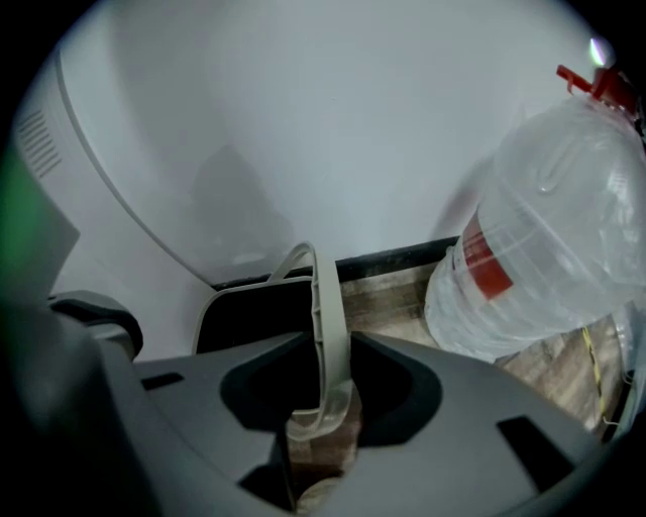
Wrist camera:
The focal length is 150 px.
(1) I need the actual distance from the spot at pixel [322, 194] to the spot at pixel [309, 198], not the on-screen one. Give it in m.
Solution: ~0.022 m
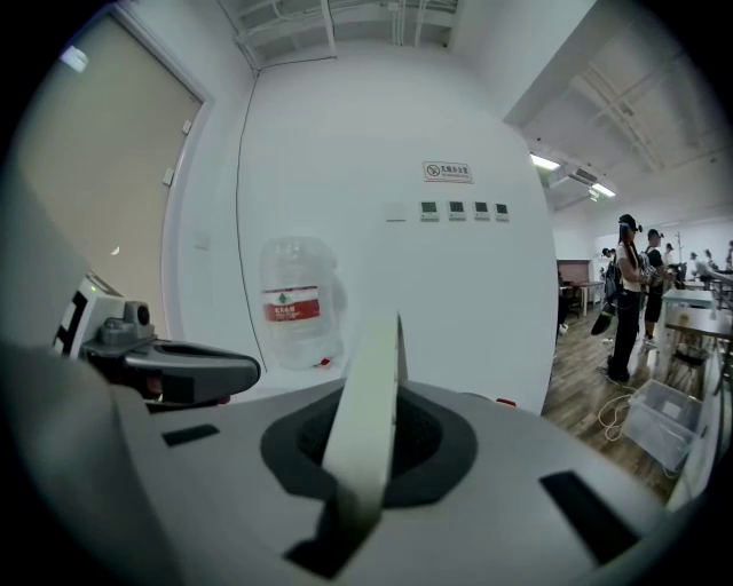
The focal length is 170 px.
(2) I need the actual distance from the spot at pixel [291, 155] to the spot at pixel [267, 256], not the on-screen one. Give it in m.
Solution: ~0.679 m
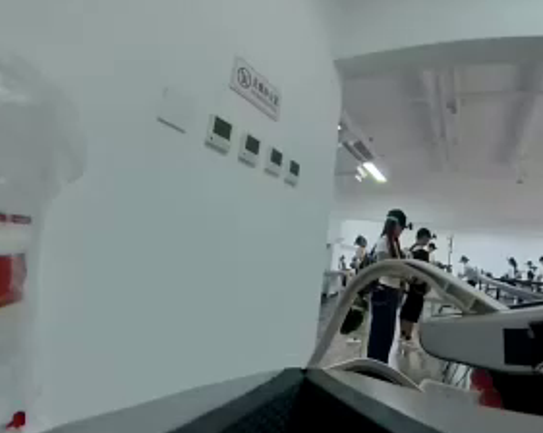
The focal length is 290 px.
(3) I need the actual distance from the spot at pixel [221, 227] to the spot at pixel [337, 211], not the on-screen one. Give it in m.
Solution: ~4.106 m
